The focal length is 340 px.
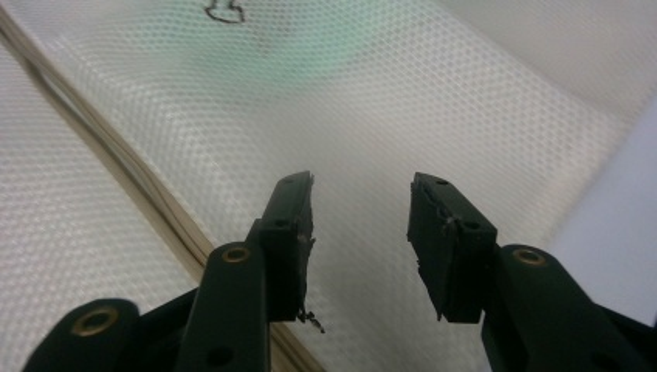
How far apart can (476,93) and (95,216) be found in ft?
0.63

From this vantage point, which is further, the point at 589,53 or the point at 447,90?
the point at 589,53

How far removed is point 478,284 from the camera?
2.91 inches

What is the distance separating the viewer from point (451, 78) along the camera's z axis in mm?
178

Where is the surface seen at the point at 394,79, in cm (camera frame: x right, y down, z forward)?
(3.6, -5.7, 18.1)

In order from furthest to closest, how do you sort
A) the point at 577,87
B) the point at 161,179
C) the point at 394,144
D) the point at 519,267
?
1. the point at 577,87
2. the point at 394,144
3. the point at 161,179
4. the point at 519,267

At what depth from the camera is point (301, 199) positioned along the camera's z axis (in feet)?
0.29

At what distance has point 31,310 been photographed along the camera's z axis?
0.409 ft

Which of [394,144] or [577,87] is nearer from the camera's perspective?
[394,144]

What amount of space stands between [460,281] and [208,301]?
0.172 feet

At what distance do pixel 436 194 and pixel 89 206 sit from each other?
142 millimetres

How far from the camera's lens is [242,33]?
17.8cm

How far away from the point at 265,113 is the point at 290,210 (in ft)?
0.32

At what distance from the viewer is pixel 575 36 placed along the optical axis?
8.51 inches

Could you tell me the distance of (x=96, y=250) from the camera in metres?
0.14

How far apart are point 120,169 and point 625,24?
1.039 feet

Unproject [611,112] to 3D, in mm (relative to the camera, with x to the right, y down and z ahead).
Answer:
(156, -40, 184)

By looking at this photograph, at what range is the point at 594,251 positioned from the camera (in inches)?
5.95

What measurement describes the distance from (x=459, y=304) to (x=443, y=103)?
12.7 cm

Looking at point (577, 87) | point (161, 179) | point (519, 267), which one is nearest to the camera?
point (519, 267)

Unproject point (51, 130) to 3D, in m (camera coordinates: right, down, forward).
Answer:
(-0.132, -0.026, 0.159)

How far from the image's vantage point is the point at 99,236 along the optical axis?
138mm

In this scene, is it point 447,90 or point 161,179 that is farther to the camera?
point 447,90
